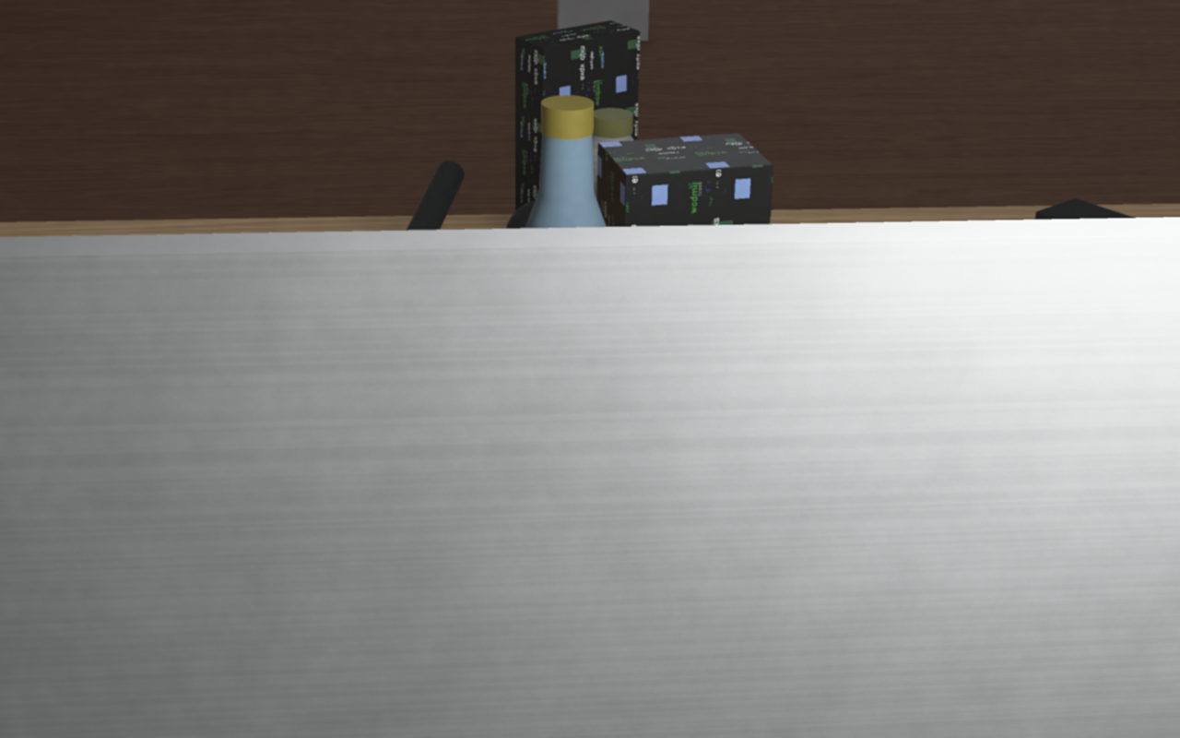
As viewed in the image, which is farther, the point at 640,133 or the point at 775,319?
the point at 640,133

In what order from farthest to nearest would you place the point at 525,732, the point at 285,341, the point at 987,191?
the point at 987,191
the point at 525,732
the point at 285,341

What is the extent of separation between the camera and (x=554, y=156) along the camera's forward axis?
1.155 meters

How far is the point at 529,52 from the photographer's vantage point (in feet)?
4.979

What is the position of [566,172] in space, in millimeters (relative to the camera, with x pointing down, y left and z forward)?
(-112, 13, 1156)

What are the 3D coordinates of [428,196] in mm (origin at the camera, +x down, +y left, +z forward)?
(-127, 119, 1497)

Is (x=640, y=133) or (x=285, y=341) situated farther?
(x=640, y=133)

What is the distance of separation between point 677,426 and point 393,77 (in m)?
3.707

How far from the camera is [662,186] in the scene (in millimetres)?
1257

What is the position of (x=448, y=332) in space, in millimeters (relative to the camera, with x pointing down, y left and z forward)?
(-14, 53, 757)

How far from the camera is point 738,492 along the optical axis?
0.797 meters

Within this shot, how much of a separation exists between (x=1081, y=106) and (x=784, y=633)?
3.661 meters

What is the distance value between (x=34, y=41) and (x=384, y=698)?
406.9 cm

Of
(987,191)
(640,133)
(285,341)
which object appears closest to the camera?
(285,341)

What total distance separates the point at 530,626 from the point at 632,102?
0.819m

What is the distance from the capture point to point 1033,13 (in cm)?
500.2

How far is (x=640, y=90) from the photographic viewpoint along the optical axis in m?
4.345

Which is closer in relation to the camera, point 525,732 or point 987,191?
point 525,732

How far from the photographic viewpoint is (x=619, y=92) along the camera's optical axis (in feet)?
5.113

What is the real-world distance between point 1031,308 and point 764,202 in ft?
1.689

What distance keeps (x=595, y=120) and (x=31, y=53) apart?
3368mm

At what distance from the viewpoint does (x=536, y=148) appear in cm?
154.0

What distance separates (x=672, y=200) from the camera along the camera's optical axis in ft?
4.142
